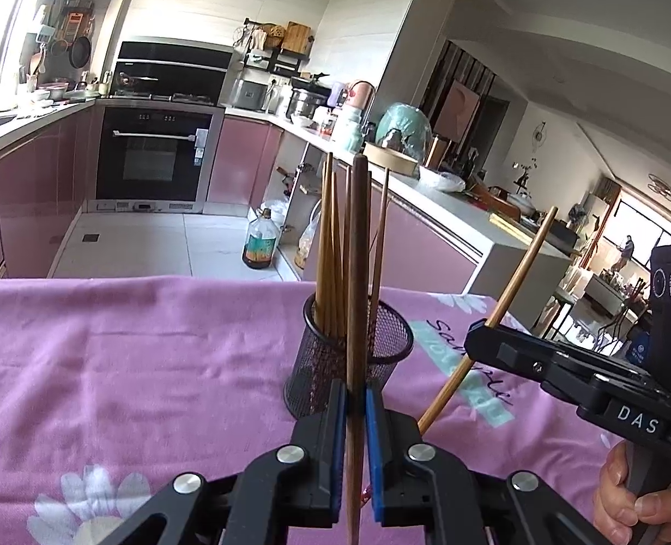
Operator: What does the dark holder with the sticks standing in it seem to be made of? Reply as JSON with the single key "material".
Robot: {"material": "metal mesh"}
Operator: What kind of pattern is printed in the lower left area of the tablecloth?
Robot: A pale daisy-like flower with a light-coloured centre is printed there.
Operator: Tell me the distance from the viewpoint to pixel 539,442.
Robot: About 30.0 cm.
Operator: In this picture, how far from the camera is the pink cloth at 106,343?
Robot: About 25.3 cm.
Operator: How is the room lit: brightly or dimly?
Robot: Brightly, with daylight
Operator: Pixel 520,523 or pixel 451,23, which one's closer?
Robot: Pixel 520,523.
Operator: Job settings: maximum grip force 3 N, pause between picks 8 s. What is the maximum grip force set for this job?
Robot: 3 N
